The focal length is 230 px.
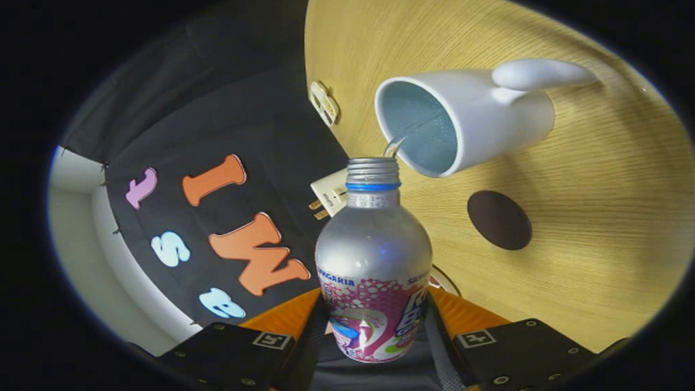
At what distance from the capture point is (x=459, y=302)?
0.326 ft

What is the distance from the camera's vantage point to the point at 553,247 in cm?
11.2

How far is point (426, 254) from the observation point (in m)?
0.102

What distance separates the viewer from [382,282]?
3.63 inches

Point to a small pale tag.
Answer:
[324,102]

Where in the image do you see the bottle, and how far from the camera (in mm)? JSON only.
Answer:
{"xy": [373, 264], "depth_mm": 92}

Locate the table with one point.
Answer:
(611,230)

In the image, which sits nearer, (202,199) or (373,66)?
(373,66)

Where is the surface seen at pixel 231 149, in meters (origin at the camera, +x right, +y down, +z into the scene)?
(-0.377, -0.175, 0.654)

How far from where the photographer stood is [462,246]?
0.252 metres

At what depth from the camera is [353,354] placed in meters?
0.111

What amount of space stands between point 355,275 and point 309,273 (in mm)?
708

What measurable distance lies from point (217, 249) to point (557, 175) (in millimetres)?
856

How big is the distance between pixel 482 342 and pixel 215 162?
2.592ft

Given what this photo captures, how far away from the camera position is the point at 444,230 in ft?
0.913

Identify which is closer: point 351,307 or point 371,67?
point 351,307

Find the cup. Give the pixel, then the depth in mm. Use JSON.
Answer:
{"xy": [466, 119], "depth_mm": 70}

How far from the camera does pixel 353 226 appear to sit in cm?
10.1

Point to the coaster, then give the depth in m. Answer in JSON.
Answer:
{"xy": [499, 219], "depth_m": 0.168}

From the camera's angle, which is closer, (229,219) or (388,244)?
(388,244)

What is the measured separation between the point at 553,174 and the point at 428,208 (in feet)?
0.658

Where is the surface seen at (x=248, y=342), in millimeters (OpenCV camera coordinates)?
(-41, 65, 65)
